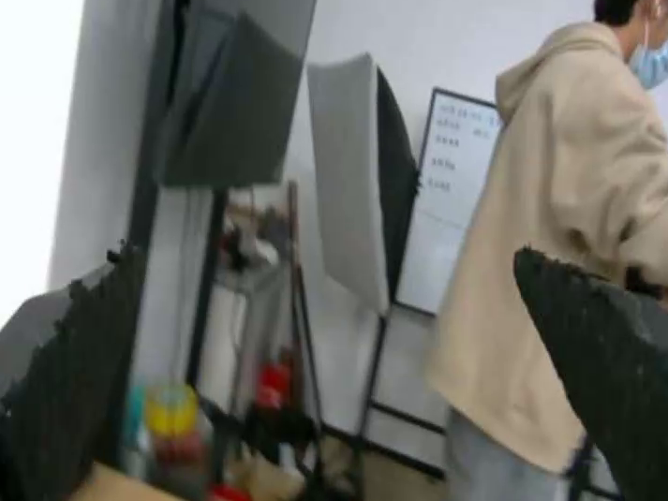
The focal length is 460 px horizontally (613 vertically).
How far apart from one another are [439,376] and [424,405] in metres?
2.083

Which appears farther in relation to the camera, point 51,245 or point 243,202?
point 243,202

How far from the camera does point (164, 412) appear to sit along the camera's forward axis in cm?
95.5

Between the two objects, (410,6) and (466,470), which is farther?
(410,6)

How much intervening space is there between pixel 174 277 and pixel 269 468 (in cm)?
112.6

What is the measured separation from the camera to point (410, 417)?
2945mm

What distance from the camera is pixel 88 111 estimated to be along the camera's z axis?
75.9 centimetres

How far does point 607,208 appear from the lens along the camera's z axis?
0.867 meters

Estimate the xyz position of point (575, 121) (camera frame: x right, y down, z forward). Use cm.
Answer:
(46.8, -18.8, 92.4)

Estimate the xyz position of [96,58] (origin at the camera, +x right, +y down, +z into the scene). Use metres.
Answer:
(-0.411, -0.249, 0.752)

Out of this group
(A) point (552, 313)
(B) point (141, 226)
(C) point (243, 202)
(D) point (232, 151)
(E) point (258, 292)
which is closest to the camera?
(A) point (552, 313)

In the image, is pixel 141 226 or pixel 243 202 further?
pixel 243 202

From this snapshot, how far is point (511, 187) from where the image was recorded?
1.017 metres

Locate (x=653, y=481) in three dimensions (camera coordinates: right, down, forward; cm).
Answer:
(5.8, 3.2, 8.6)

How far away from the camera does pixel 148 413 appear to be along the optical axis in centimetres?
97.3

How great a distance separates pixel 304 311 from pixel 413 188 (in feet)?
3.472

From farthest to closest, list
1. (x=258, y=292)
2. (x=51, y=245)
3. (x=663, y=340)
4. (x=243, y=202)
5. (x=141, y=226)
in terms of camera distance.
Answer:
1. (x=243, y=202)
2. (x=258, y=292)
3. (x=141, y=226)
4. (x=51, y=245)
5. (x=663, y=340)

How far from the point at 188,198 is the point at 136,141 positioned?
0.804 ft

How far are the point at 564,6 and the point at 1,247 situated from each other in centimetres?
288.1

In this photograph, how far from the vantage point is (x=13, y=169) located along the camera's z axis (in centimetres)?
70.9

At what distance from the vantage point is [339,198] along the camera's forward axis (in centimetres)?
177.1

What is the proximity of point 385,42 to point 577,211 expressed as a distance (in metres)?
2.052

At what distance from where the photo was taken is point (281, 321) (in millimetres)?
2948
